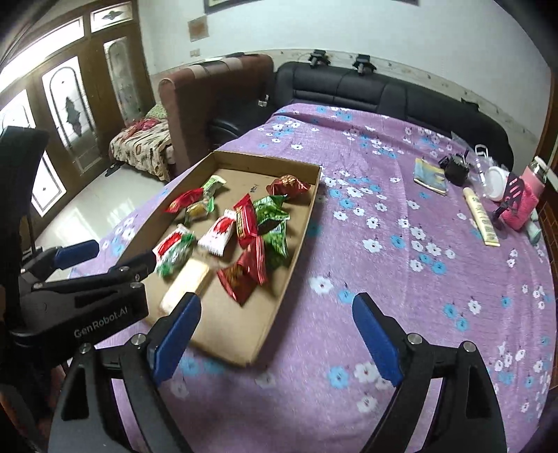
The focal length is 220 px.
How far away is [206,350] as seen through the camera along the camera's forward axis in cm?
17.8

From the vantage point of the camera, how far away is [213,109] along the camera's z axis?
3.950ft

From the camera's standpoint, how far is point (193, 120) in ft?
3.705

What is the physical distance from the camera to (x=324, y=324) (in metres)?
0.205

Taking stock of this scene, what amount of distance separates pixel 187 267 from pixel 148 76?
338.0 cm

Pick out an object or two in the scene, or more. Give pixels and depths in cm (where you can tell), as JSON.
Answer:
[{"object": "pink bottle", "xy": [532, 179]}, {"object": "booklet", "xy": [431, 176], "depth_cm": 36.3}, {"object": "tube", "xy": [481, 221]}, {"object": "purple floral tabletop", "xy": [401, 209], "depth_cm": 30.3}, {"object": "purple flowered worktop", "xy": [366, 279], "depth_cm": 23.6}, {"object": "cardboard tray", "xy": [300, 240]}]

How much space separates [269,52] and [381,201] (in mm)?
1844

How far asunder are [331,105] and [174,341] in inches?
60.21

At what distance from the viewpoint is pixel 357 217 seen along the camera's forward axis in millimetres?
299

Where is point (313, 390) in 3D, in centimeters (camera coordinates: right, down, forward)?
(3.5, 14.5, 16.1)

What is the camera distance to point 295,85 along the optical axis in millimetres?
1260

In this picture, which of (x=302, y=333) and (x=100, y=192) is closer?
(x=302, y=333)

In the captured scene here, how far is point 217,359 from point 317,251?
17.2 cm

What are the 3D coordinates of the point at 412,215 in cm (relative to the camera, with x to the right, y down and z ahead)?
(21.9, -3.2, 29.4)

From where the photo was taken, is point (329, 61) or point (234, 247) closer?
point (234, 247)

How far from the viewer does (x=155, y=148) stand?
54.82 inches

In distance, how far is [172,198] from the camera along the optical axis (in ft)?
0.976
